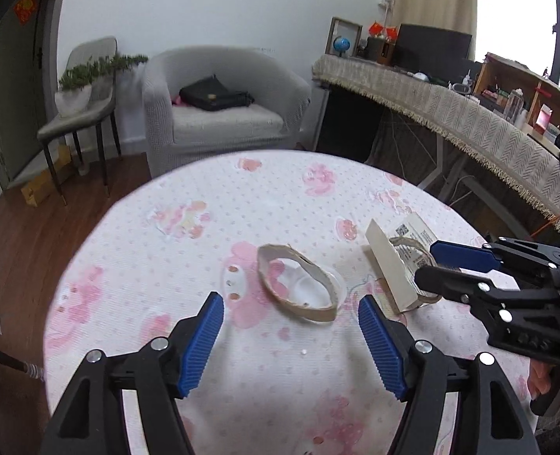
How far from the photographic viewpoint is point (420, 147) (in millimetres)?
1205

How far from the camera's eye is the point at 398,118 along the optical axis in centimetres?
133.1

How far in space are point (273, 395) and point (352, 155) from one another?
166.3 cm

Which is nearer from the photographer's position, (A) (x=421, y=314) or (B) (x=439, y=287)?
(B) (x=439, y=287)

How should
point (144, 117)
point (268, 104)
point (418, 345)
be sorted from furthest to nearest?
point (268, 104)
point (144, 117)
point (418, 345)

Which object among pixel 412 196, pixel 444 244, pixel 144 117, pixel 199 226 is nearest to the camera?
pixel 444 244

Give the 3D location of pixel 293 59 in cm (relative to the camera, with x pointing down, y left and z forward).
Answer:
(-109.1, -7.6, 128.4)

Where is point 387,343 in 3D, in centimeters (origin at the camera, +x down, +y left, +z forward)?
(4.3, -4.0, 7.6)

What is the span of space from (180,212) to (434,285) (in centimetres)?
21.1

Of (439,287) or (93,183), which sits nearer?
(439,287)

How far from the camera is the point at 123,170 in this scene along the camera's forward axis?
45.93 inches

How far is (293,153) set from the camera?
336 mm

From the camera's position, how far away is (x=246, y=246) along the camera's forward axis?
190 millimetres

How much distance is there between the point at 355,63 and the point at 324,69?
32.1cm

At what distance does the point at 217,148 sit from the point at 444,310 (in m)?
0.913

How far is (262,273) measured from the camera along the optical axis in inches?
6.19

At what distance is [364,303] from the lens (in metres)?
0.107

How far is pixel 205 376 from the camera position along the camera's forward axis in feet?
0.365

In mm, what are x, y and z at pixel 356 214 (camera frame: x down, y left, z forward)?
(-14, -80, 244)

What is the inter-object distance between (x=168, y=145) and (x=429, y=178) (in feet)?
3.885

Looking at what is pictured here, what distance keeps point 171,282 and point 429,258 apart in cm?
19.4

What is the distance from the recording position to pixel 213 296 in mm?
110

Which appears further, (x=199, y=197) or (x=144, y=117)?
(x=144, y=117)
